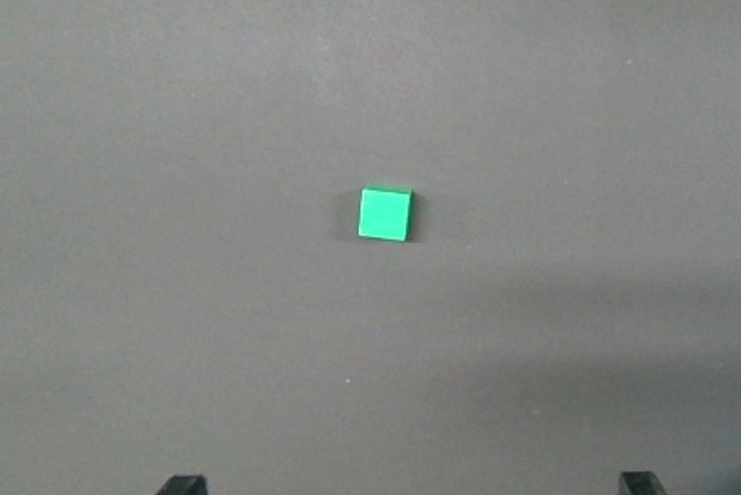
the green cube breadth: 4.0 centimetres
